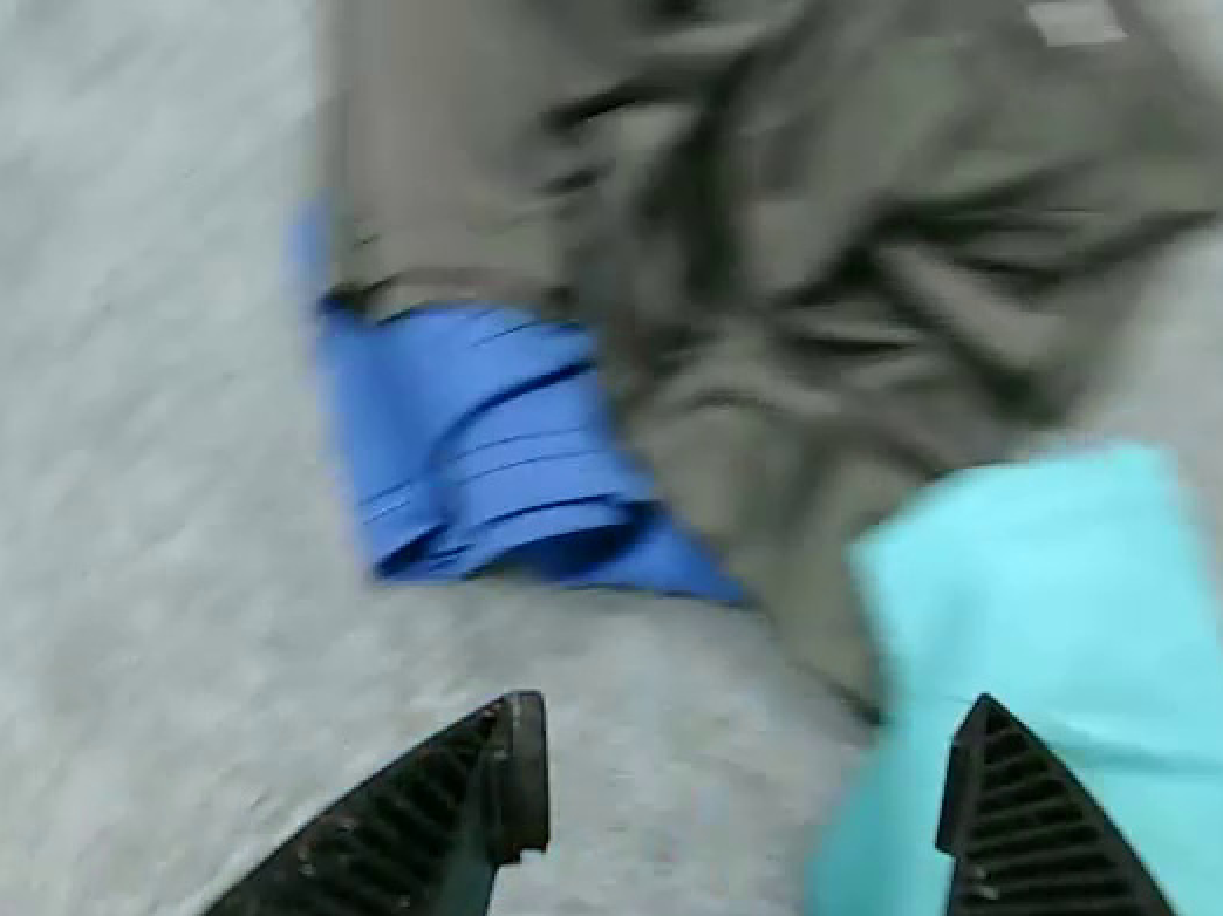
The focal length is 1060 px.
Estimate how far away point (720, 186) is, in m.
0.30
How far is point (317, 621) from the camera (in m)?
0.27
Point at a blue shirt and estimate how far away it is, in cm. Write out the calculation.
Pixel: (476, 446)
Edges: (521, 568), (540, 320)
Span in the image = sqrt((540 - 521)^2 + (568 - 320)^2) = 249 px
Actual span: about 6.5 cm
Depth = focal length * actual span / span in the image = 1060 * 6.5 / 249 = 27.7 cm
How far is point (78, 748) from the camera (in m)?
0.26
